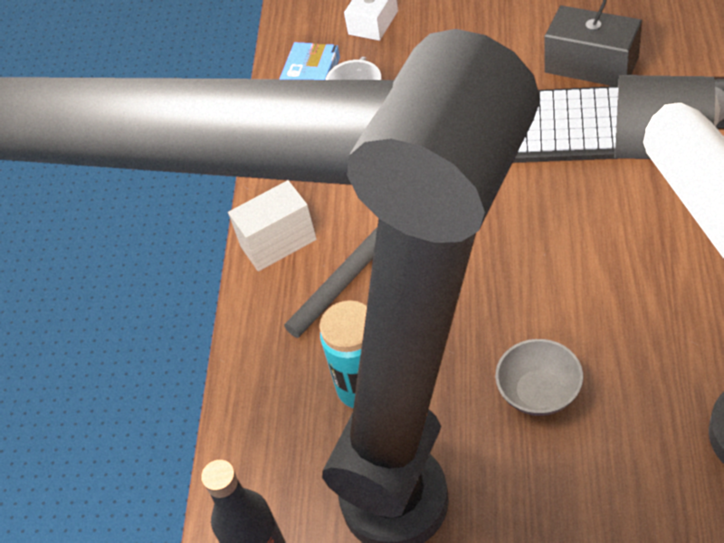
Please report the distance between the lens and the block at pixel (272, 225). 4.6 ft.
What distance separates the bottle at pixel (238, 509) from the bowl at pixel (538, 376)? Around 1.4 ft, point to point.
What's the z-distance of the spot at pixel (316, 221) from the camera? Looks like 4.9 ft.
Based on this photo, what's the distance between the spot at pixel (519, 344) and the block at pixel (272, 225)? 1.2 ft or so.
